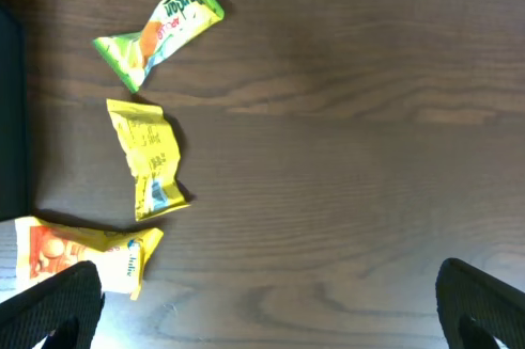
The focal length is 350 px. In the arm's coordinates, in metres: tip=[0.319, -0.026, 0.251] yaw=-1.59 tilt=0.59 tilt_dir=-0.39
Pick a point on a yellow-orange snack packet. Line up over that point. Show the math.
Yellow-orange snack packet: pixel (56, 246)
Where the gripper would land: (202, 222)
Offset right in the picture ≈ -0.122 m
Offset up in the picture ≈ -0.016 m
Picture right, in the arm's axes = (cos(yaw), sin(yaw)) = (cos(-1.59), sin(-1.59)) = (-0.019, -1.000)
Picture up, in the arm's axes = (-sin(yaw), cos(yaw)) = (1.000, -0.019)
Move = offset right × picture right + offset up × picture up = -0.122 × (-0.019, -1.000) + (-0.016) × (1.000, -0.019) = (-0.014, 0.122) m
Target = tip + move = (0.319, -0.026) + (-0.014, 0.122) = (0.305, 0.096) m
Length of the move = √((-0.014)² + 0.122²) = 0.123 m
Lined up to begin with (within 0.02 m)? 0.123 ≥ 0.02, so no
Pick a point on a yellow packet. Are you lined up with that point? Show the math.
Yellow packet: pixel (141, 125)
Where the gripper would land: (202, 222)
Offset right in the picture ≈ -0.059 m
Offset up in the picture ≈ 0.089 m
Picture right, in the arm's axes = (cos(yaw), sin(yaw)) = (cos(-1.59), sin(-1.59)) = (-0.019, -1.000)
Picture up, in the arm's axes = (-sin(yaw), cos(yaw)) = (1.000, -0.019)
Move = offset right × picture right + offset up × picture up = -0.059 × (-0.019, -1.000) + 0.089 × (1.000, -0.019) = (0.090, 0.057) m
Target = tip + move = (0.319, -0.026) + (0.090, 0.057) = (0.409, 0.031) m
Length of the move = √(0.090² + 0.057²) = 0.107 m
Lined up (within 0.02 m)? 0.107 ≥ 0.02, so no
